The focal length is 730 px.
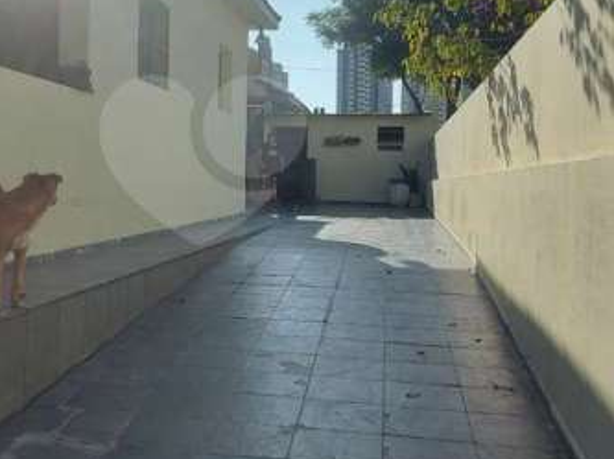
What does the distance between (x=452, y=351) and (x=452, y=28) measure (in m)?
4.82

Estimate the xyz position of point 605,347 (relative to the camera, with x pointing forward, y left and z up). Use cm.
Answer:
(272, -101, -39)

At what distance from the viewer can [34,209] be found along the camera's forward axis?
3.34 meters

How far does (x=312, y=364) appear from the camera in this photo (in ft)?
13.7

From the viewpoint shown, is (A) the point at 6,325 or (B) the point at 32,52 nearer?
(A) the point at 6,325

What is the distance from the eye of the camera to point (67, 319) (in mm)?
3787

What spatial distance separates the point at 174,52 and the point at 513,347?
5.87m

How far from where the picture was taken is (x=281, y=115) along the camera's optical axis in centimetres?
2145

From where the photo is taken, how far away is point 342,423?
11.1ft

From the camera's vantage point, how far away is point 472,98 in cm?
823

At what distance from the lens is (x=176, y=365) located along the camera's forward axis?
404cm

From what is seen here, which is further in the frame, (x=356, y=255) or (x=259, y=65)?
(x=259, y=65)

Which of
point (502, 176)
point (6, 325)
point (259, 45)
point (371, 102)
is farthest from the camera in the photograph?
point (371, 102)

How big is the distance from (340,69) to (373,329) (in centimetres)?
2411

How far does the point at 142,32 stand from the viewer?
7.83 m

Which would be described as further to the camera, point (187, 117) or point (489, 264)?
point (187, 117)

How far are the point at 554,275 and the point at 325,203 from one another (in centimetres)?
1449

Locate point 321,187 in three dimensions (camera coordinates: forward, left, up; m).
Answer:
(18.77, -0.34, 1.11)

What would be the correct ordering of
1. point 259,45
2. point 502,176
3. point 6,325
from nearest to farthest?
1. point 6,325
2. point 502,176
3. point 259,45

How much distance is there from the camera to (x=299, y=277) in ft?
22.1

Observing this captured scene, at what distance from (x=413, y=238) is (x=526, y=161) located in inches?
213

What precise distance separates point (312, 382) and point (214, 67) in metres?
7.90

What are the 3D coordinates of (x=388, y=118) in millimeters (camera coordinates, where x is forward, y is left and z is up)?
(18419, -1984, 2789)
